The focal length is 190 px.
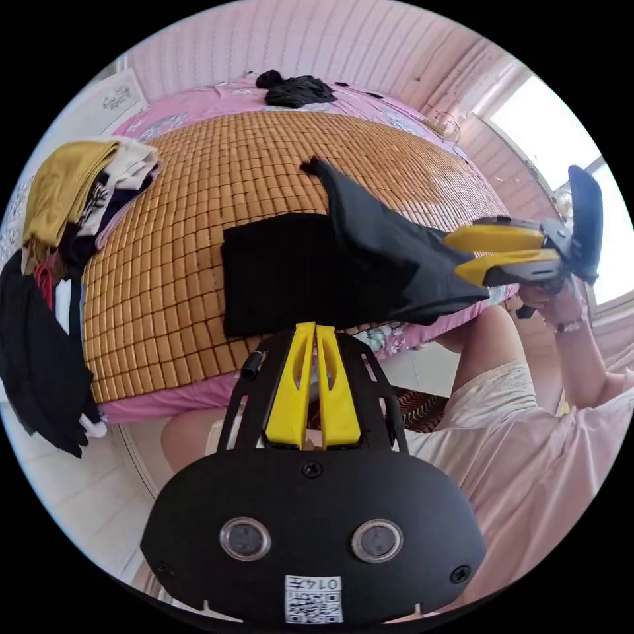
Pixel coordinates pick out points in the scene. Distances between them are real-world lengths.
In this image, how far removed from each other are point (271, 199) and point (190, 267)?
19.7cm

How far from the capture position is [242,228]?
0.270 m

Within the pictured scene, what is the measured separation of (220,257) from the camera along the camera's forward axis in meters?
0.263

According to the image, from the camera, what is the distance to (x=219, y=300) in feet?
0.827

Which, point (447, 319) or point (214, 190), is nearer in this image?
point (214, 190)

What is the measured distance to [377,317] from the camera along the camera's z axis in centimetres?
28.1

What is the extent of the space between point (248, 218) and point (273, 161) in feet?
0.650

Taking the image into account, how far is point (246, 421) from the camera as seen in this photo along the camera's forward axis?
0.063 m

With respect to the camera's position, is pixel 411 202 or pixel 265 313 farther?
pixel 411 202

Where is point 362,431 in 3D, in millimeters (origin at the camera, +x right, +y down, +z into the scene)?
(16, 41, 62)

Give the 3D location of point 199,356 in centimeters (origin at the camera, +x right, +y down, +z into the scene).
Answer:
(-17.3, 4.8, 23.4)

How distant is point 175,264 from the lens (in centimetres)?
24.7

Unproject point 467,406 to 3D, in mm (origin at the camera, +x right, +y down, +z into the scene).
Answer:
(274, 154, 260)

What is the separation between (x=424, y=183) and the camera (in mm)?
451

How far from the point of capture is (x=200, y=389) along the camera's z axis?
9.20 inches

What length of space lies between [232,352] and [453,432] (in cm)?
36.4

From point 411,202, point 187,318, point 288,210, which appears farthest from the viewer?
point 411,202

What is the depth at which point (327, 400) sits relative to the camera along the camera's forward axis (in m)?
0.074

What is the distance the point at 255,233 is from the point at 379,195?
314 mm

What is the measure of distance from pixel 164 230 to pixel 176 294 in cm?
14.4

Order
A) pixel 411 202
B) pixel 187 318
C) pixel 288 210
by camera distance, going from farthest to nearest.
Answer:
pixel 411 202
pixel 288 210
pixel 187 318

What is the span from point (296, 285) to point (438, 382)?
106.8cm

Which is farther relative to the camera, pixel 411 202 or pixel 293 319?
pixel 411 202
